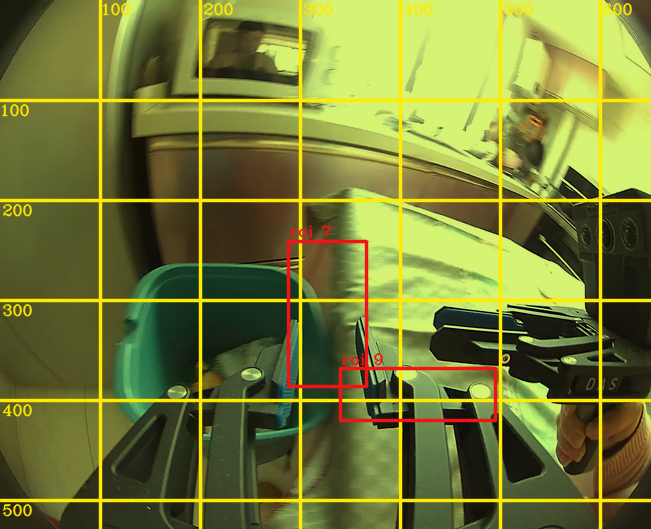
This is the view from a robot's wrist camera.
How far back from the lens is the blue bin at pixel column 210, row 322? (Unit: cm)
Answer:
It's 28.7 centimeters away.
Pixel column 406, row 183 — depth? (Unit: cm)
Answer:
Looks like 64.9 centimeters.
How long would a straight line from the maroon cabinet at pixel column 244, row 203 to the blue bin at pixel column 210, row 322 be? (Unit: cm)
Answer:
The distance is about 27.8 centimeters.
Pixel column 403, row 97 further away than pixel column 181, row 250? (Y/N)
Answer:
Y.
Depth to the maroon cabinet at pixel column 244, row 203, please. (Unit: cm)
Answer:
It's roughly 48.4 centimeters from the lens.
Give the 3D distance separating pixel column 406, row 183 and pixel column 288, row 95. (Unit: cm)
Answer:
The distance is about 39.5 centimeters.
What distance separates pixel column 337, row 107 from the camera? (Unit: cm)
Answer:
About 71.3 centimeters from the camera.
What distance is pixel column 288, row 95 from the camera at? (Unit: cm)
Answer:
Depth: 52.1 centimeters.
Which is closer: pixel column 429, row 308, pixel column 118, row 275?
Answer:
Going with pixel column 429, row 308.
